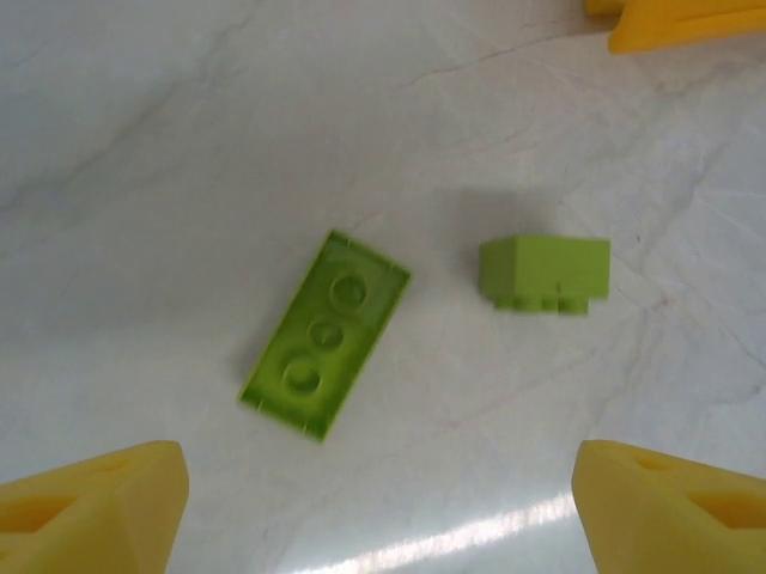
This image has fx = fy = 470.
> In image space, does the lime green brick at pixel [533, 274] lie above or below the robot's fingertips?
Above
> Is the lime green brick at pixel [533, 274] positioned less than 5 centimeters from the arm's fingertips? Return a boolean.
False
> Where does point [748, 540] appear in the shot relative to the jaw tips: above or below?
Below
